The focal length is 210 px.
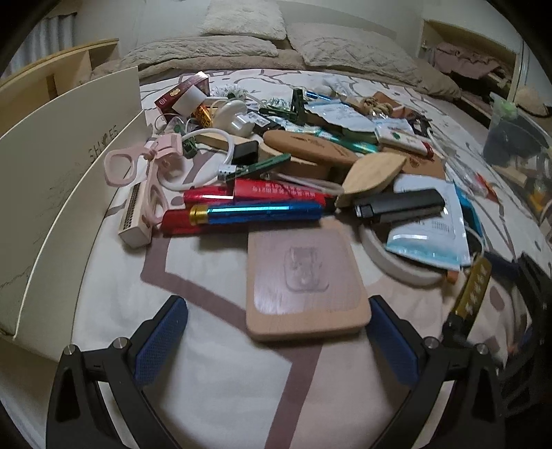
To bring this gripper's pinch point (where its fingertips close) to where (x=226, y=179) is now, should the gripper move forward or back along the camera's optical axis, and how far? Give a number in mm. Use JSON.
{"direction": "forward", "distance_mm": 23}

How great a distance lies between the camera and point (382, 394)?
0.248 ft

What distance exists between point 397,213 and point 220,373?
145mm

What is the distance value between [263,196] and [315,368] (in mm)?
110

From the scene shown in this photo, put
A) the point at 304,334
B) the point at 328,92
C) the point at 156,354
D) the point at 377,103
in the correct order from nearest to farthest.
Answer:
the point at 156,354, the point at 304,334, the point at 377,103, the point at 328,92

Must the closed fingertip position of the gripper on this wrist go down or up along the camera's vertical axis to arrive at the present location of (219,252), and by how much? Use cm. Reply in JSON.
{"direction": "up", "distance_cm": 2.5}

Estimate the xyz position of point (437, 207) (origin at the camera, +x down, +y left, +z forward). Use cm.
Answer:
(-2.2, -12.3, 12.3)

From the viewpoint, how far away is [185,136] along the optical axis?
20.2 centimetres

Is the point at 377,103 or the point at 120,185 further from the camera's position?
the point at 377,103

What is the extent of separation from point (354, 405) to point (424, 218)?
13.3 cm

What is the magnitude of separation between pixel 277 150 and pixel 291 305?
0.124 metres

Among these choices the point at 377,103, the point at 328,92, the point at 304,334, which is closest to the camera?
the point at 304,334

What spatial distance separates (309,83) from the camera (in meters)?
0.455

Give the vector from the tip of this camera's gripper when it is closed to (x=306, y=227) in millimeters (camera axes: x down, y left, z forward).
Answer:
(-41, -21, 2)

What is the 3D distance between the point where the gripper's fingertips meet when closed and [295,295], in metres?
0.031

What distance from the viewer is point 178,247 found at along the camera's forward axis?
134mm

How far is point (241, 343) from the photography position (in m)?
0.096

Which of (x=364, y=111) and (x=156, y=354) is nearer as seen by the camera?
(x=156, y=354)

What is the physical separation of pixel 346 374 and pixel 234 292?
7.5 centimetres

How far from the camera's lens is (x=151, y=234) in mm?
140

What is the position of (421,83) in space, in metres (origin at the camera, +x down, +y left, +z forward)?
(-0.787, -0.754, 0.666)

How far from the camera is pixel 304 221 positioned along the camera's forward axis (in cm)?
13.6

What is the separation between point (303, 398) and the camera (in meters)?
0.078

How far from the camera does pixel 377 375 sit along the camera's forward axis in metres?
0.083

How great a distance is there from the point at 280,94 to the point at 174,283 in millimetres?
405

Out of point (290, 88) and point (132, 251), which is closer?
point (132, 251)

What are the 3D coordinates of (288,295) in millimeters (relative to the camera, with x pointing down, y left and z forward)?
(29, -8, 103)
